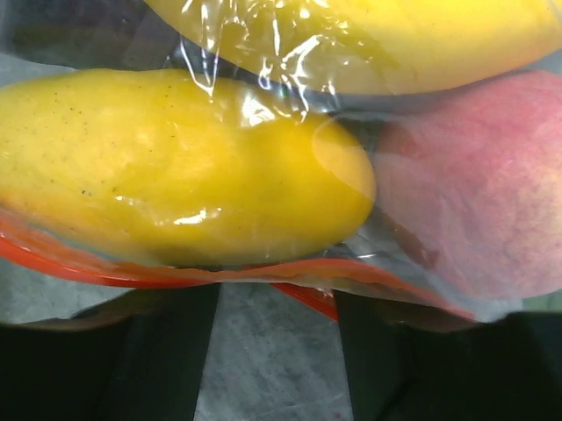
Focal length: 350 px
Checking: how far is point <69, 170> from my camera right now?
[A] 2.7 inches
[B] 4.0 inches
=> B
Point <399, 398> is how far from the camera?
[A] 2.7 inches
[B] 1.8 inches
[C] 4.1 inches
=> A
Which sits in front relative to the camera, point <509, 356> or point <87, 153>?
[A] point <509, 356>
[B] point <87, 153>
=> A
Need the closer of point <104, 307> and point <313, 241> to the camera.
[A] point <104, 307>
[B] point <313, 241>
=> A
